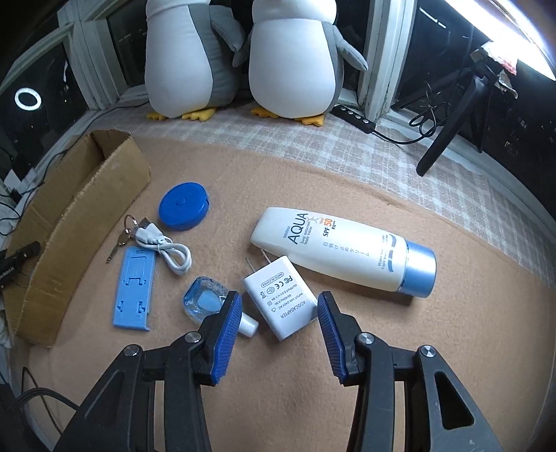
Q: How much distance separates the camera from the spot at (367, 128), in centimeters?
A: Its depth is about 25.0 centimeters.
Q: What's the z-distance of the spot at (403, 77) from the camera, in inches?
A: The camera is 8.0 inches from the spot at (403, 77).
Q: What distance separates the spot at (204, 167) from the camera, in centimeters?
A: 22.0 centimeters.
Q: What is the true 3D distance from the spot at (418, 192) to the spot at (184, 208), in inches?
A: 9.7 inches or so.
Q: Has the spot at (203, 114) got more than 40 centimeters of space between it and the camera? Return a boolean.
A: false
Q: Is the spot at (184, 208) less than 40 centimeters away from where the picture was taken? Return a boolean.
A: true
